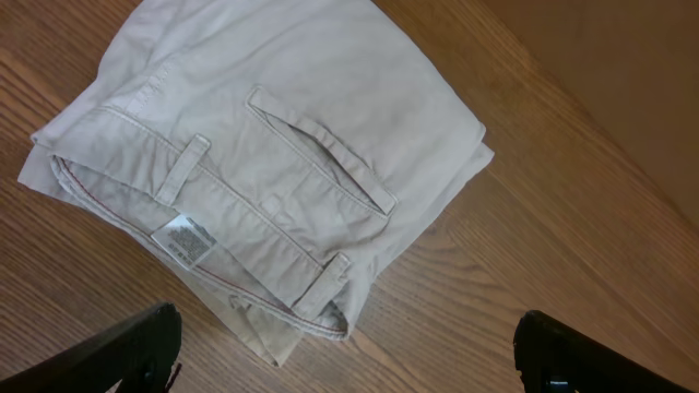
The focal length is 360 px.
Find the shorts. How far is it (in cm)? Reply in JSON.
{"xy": [274, 154], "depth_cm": 27.2}
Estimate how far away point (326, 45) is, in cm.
28.5
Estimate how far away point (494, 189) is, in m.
0.381
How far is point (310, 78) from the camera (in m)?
0.280
